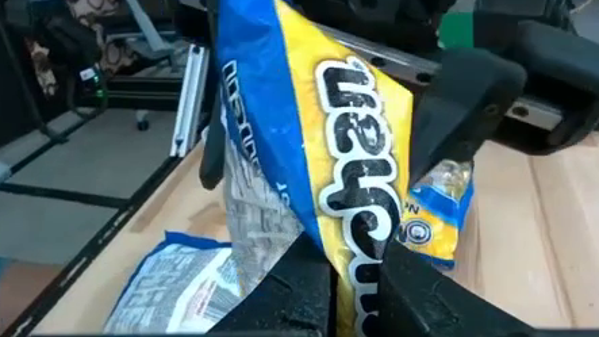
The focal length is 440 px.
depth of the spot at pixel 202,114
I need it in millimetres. Around 558 mm
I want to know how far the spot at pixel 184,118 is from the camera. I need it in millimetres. Around 524 mm
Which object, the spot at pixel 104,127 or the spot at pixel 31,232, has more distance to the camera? The spot at pixel 104,127
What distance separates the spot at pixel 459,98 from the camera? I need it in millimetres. Around 154 mm
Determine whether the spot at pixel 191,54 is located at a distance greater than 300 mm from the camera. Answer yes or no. Yes
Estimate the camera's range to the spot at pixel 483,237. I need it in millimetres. Around 359 mm
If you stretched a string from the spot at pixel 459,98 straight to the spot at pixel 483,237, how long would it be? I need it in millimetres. Around 240 mm
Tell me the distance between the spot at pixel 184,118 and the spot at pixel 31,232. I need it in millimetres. Around 1570 mm
